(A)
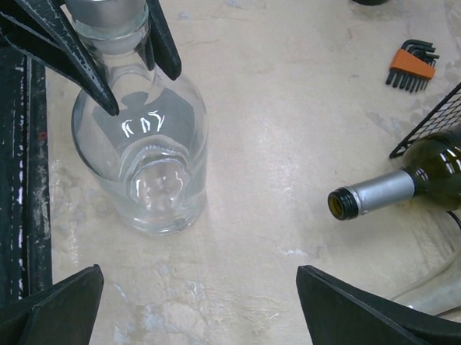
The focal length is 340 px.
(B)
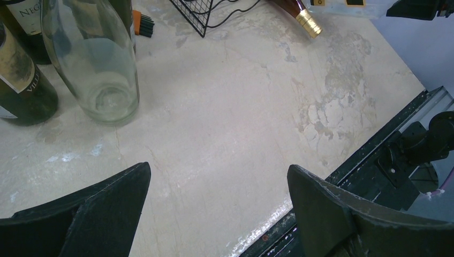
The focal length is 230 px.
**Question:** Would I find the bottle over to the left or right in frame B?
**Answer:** Left

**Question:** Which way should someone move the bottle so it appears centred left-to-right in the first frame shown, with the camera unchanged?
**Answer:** Right

